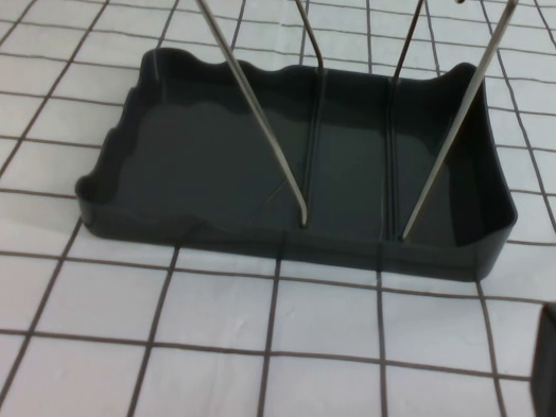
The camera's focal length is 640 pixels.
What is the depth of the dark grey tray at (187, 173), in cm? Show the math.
Actual size ≈ 21.7 cm
Edge pixels: (112, 129), (502, 176)
Apparent size = sqrt((502 - 112)^2 + (176 - 129)^2) = 393 px
Distance = focal length * actual size / apparent size = 640 * 21.7 / 393 = 35.3 cm
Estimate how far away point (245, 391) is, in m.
0.26
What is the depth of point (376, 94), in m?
0.41
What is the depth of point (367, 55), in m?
0.46
